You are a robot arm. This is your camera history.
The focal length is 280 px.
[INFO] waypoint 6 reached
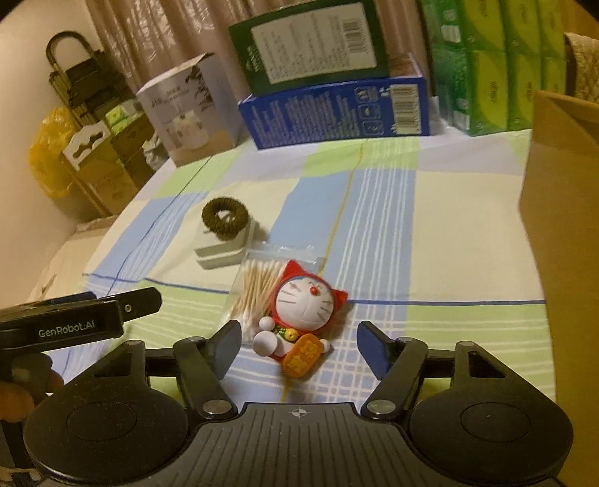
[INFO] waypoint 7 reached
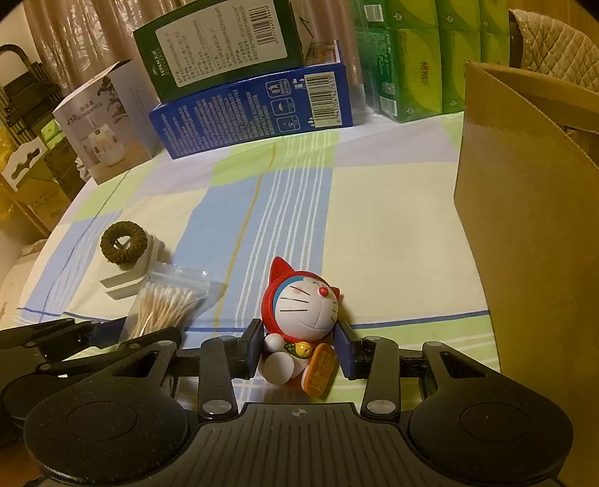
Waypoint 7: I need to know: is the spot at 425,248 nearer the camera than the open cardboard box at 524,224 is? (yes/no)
No.
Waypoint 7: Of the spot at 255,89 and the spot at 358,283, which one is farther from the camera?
The spot at 255,89.
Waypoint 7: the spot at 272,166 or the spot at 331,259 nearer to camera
The spot at 331,259.
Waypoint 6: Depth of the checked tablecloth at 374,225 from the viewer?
About 25.8cm.
